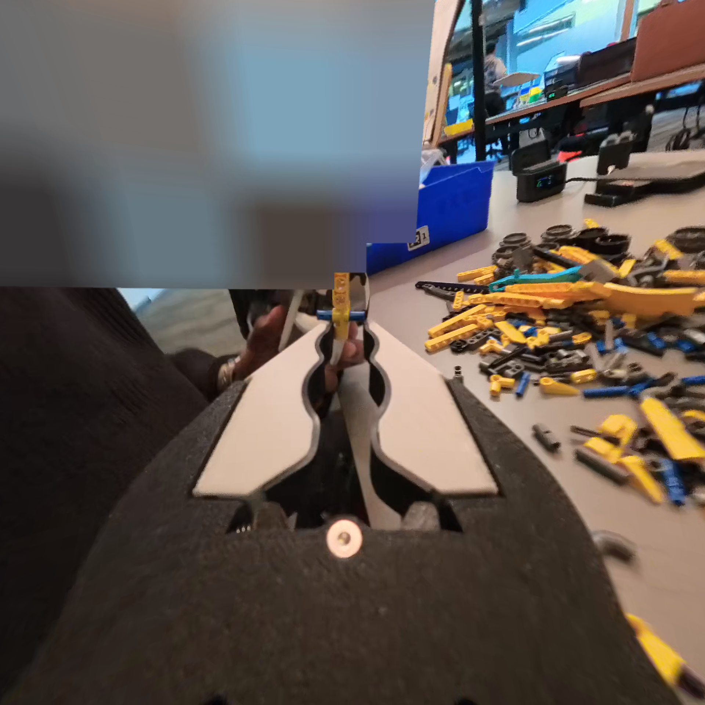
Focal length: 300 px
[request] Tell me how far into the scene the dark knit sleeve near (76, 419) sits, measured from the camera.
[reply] Approx. 15.1 cm
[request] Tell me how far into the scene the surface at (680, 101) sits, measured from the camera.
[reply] Approx. 148.7 cm
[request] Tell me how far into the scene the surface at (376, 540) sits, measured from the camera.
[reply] Approx. 5.2 cm
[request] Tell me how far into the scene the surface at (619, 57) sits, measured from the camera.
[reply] Approx. 221.4 cm
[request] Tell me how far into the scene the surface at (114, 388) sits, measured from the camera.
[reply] Approx. 18.7 cm
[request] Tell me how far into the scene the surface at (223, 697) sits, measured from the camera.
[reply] Approx. 3.7 cm
